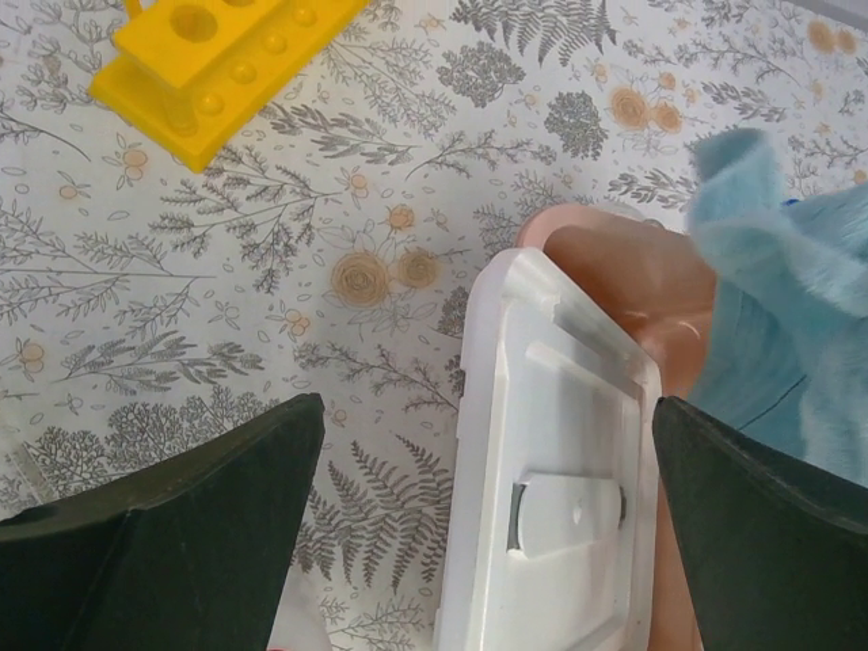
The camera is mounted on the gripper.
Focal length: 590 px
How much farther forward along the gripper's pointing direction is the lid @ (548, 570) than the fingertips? 1.3 centimetres
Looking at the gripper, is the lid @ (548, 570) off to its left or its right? right
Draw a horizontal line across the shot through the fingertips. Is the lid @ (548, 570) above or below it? below
